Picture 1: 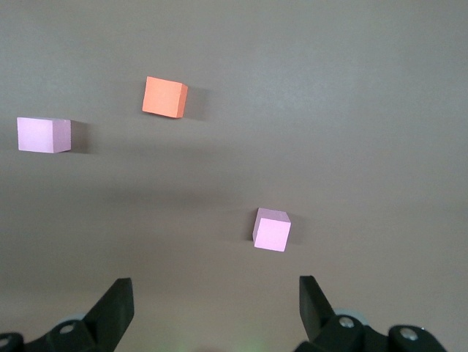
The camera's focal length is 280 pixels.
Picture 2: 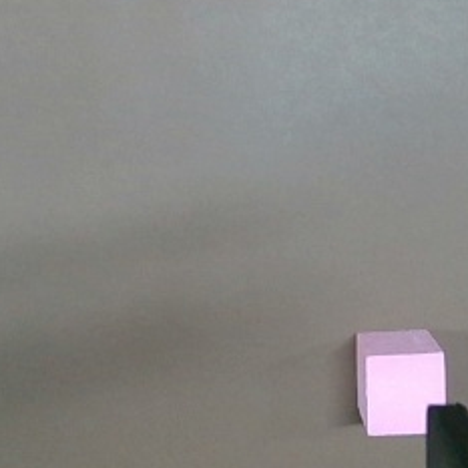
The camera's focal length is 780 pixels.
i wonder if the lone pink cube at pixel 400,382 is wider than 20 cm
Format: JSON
{"answer": false}

